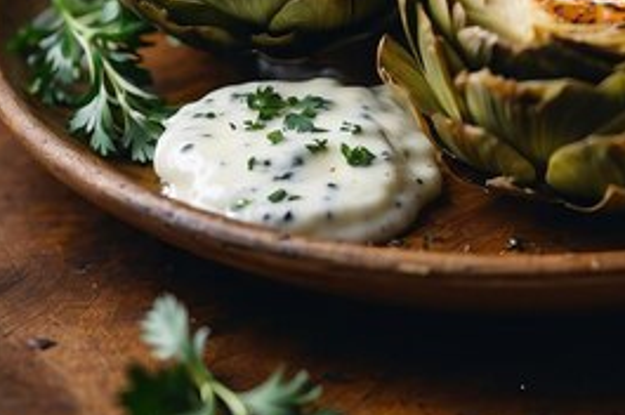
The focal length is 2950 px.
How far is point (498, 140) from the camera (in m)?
0.62
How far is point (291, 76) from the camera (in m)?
0.71
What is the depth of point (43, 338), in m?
0.64
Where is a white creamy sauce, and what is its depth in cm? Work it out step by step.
Pixel: (303, 159)
Opposite edges: (159, 145), (439, 173)
Span in pixels = sqrt((439 - 159)**2 + (173 - 145)**2) = 281 px
Actual span ~ 6.2 cm
Depth = focal length * actual span / span in pixels = 2950 * 6.2 / 281 = 65.1 cm
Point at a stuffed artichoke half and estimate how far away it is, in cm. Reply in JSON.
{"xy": [616, 38], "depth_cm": 62.3}
